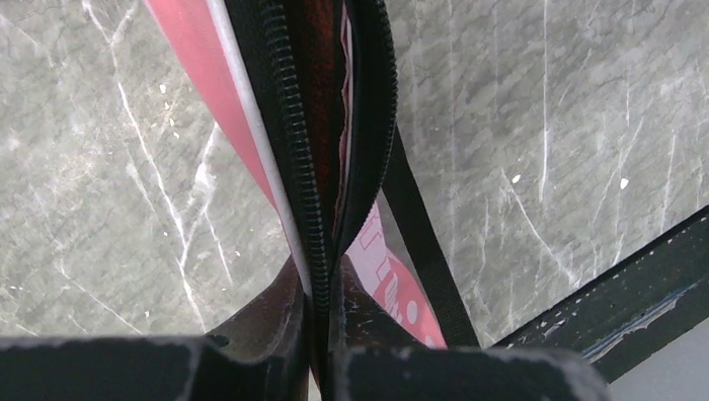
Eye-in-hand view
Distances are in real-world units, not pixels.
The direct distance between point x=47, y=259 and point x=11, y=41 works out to 13.3 cm.
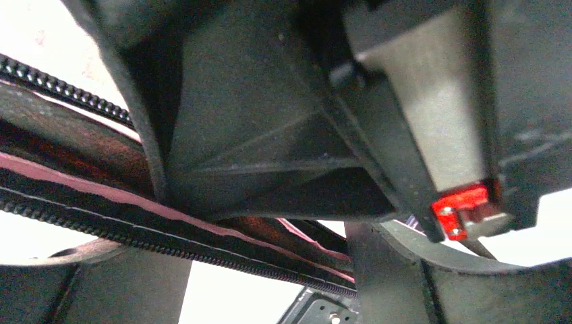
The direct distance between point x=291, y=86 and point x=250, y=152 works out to 2.0 cm.
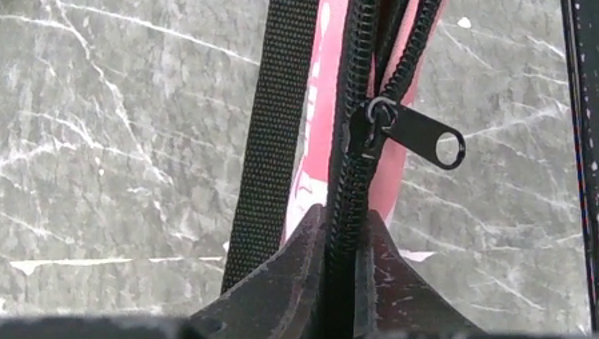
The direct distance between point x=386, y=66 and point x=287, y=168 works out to 7.5 cm.
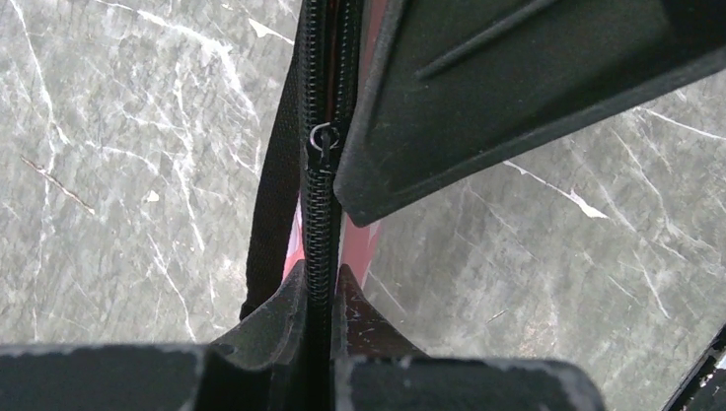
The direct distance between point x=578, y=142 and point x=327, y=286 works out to 27.7 cm.
